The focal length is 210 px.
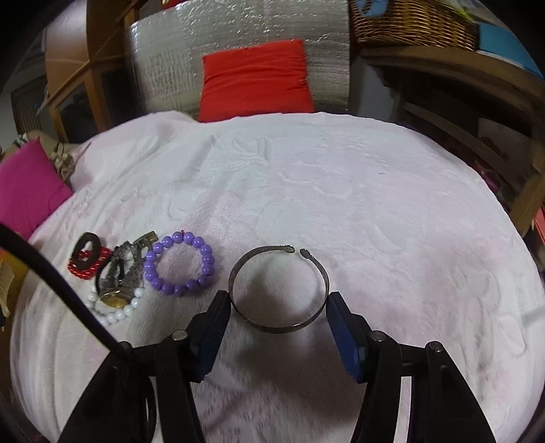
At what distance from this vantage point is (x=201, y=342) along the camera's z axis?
7.5 centimetres

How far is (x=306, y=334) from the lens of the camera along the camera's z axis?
0.118 meters

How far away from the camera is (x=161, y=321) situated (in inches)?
4.90

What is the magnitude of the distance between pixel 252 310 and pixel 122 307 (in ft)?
0.361

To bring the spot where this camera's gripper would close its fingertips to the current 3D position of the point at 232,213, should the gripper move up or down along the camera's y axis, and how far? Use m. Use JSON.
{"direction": "up", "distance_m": 0.062}

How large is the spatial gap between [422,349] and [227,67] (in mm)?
911

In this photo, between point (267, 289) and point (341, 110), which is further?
point (341, 110)

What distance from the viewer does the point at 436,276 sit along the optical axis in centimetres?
13.4

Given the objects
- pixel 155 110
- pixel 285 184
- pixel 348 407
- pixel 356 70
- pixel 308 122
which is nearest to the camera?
pixel 348 407

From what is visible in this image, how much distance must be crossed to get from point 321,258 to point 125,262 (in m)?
0.179

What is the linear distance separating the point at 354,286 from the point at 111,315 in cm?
19.1

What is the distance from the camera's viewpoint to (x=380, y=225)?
0.578 feet

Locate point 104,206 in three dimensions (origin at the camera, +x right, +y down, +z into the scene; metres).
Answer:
(-0.279, -0.056, 0.252)

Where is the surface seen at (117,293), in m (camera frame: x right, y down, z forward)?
(-0.123, 0.041, 0.125)

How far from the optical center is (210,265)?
0.491 ft

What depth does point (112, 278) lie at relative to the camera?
0.144m

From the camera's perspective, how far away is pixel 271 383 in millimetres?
98

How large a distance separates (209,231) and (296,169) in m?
0.133

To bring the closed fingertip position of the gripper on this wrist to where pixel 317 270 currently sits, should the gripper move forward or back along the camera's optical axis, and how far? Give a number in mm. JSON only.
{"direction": "forward", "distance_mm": 19}

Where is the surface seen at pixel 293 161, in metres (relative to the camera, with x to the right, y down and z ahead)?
(0.023, -0.103, 0.261)

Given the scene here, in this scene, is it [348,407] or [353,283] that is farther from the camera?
[353,283]

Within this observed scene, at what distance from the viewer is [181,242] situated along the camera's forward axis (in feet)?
0.533

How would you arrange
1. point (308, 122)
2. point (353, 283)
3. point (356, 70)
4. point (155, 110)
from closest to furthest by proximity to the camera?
1. point (353, 283)
2. point (308, 122)
3. point (356, 70)
4. point (155, 110)

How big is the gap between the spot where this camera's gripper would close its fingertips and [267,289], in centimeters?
1.3

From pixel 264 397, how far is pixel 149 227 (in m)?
0.193

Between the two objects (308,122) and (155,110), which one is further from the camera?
(155,110)

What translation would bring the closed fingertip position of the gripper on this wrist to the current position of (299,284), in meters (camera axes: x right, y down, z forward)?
(0.015, -0.007, 0.012)
